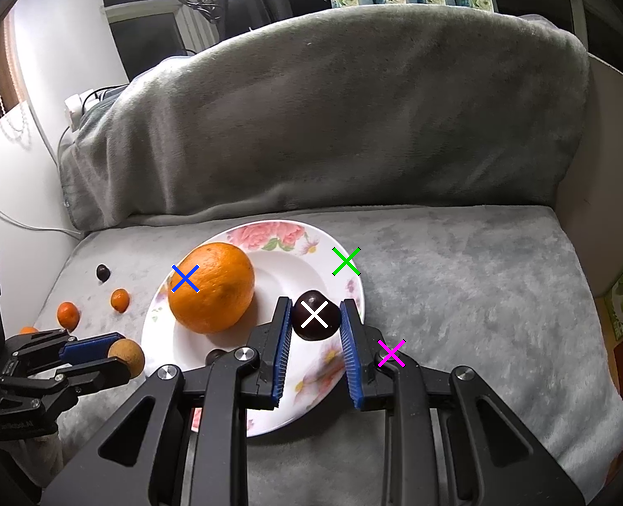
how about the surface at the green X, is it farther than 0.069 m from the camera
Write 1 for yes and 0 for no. 1
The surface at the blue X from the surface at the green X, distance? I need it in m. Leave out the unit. 0.109
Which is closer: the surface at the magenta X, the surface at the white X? surface at the magenta X
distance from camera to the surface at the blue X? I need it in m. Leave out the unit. 0.151
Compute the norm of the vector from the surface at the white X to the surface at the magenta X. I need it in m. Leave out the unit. 0.042
